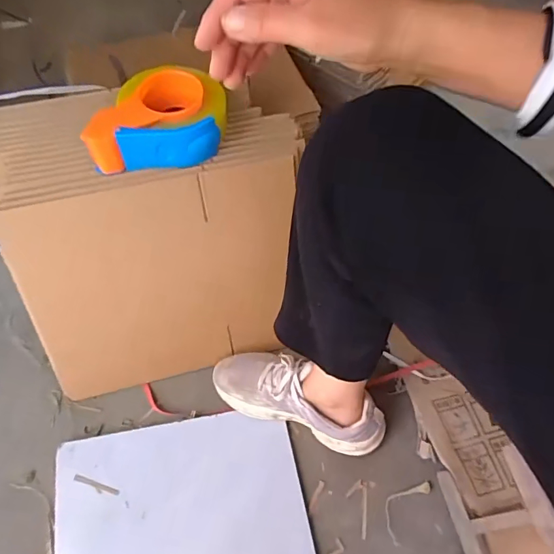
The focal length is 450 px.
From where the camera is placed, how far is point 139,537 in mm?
560

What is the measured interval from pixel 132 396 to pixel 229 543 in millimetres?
250

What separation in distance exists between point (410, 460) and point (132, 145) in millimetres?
557

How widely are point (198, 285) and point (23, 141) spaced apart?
0.294 m

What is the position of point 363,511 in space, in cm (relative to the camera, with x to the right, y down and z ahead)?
(11.6, 31.7, 60.0)

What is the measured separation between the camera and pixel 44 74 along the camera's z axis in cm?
100.6

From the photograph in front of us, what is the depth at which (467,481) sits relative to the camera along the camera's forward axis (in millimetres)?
611

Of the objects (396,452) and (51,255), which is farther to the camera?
(396,452)

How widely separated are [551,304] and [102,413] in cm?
59.0

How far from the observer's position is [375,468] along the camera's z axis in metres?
0.633

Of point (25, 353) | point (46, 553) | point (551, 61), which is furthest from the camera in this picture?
point (25, 353)

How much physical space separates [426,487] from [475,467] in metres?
0.074

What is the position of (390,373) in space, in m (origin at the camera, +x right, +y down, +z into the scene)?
(0.174, 0.150, 0.700)

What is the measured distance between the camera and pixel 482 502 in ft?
1.957

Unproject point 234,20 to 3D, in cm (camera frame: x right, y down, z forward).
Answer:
(-2.7, -16.0, 29.1)

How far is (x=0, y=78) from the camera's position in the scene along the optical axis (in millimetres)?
1019

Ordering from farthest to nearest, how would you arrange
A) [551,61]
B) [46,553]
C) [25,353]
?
[25,353]
[46,553]
[551,61]

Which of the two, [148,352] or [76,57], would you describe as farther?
[76,57]

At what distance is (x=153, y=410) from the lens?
658 millimetres

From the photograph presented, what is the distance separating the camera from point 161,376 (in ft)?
2.236

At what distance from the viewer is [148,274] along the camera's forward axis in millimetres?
630

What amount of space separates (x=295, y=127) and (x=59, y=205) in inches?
12.58

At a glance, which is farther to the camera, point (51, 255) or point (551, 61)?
point (51, 255)
